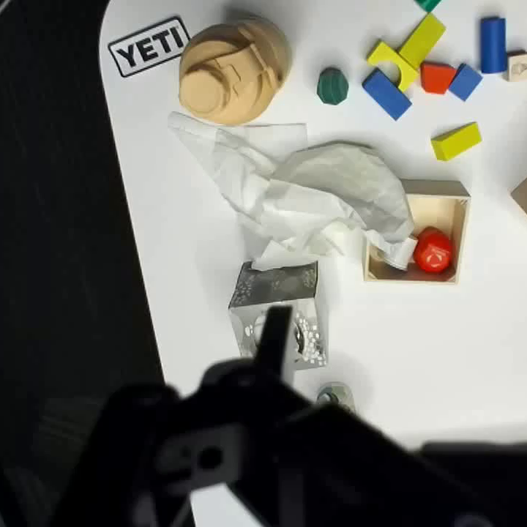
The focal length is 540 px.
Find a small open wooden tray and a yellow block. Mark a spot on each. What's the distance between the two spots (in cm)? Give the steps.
Small open wooden tray: pixel (459, 219), depth ≈ 72.4 cm
Yellow block: pixel (457, 141), depth ≈ 70.6 cm
Difference across the image ≈ 10.2 cm
Depth difference = 72.4 − 70.6 = 1.8 cm
Distance = √(difference across the image² + depth difference²) = √(10.2² + 1.8²) = 10.4 cm
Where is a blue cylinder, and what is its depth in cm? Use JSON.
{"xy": [492, 45], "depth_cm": 64.0}
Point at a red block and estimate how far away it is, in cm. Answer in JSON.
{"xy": [437, 77], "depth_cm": 65.1}
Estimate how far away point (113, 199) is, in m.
1.540
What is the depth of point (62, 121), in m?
1.443
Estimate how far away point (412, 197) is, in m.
0.743
